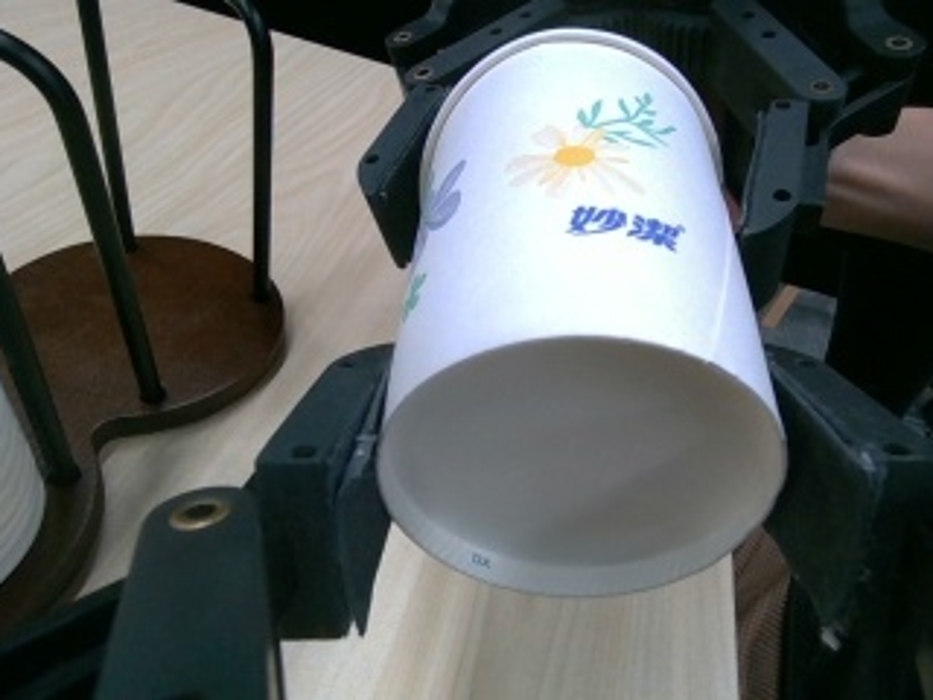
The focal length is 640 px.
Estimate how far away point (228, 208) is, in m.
0.328
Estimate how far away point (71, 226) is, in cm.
29.0
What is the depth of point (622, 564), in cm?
8.7
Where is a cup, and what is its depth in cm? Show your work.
Position in the image: (581, 459)
Opposite edges: (403, 312), (753, 312)
Apparent size = 753 - 403 = 350 px
Actual size: about 4.5 cm
Distance = focal length * actual size / apparent size = 640 * 4.5 / 350 = 8.2 cm
